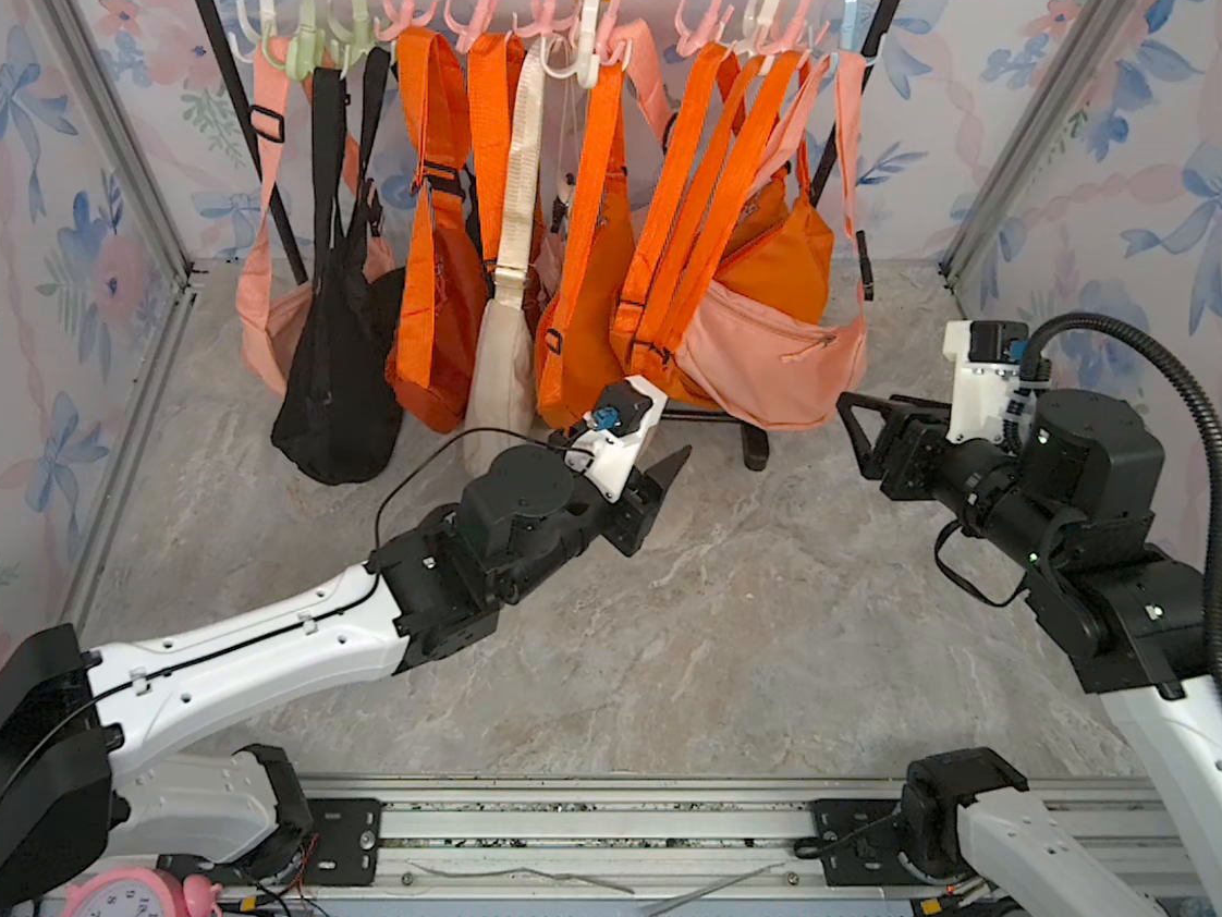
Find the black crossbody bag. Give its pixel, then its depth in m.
(337, 396), 0.843 m
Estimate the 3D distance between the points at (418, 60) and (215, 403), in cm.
56.7
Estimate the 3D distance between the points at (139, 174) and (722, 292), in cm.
79.2
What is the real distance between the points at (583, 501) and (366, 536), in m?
0.427
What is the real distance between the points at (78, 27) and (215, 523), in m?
0.602
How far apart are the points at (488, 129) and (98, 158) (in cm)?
59.2
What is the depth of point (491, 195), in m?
0.832
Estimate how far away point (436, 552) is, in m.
0.581
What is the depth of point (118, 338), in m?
1.115
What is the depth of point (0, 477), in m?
0.839
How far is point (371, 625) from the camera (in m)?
0.518
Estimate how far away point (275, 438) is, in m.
0.905
